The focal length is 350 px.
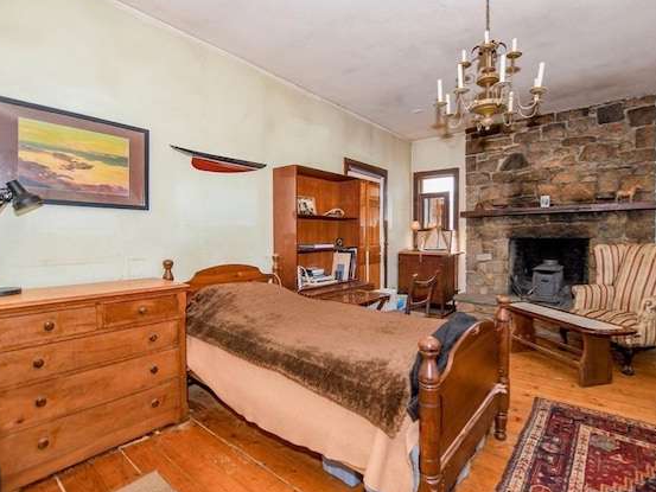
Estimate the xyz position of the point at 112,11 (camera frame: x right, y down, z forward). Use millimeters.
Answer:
(-1406, -1536, 2309)

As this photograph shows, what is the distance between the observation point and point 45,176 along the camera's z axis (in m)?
2.08

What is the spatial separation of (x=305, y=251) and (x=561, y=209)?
10.9 ft

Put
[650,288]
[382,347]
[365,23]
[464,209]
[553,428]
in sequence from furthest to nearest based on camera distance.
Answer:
[464,209], [650,288], [365,23], [553,428], [382,347]

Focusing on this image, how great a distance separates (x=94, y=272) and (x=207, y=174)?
107cm

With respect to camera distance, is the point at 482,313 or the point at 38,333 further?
the point at 482,313

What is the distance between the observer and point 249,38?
8.99 feet

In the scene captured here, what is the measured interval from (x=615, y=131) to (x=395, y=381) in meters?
4.64

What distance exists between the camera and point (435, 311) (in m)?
5.12

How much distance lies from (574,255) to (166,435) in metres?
5.03

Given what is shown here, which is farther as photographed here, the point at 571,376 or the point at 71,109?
the point at 571,376

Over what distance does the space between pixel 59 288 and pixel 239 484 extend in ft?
4.82

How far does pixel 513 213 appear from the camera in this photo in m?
4.65

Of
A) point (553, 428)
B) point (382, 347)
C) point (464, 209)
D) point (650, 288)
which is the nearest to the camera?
point (382, 347)

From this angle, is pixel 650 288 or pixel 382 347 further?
pixel 650 288

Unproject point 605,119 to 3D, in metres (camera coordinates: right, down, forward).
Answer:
(3.42, -1.56, 4.11)

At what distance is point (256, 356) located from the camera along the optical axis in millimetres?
1867

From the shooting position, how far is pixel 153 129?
2.53 m

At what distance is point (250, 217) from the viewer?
10.4 feet

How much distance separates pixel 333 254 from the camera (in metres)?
3.94

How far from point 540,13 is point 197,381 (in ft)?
11.8

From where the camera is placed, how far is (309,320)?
2.12 meters

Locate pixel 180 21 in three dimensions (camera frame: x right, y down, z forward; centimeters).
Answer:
(-106, -162, 253)
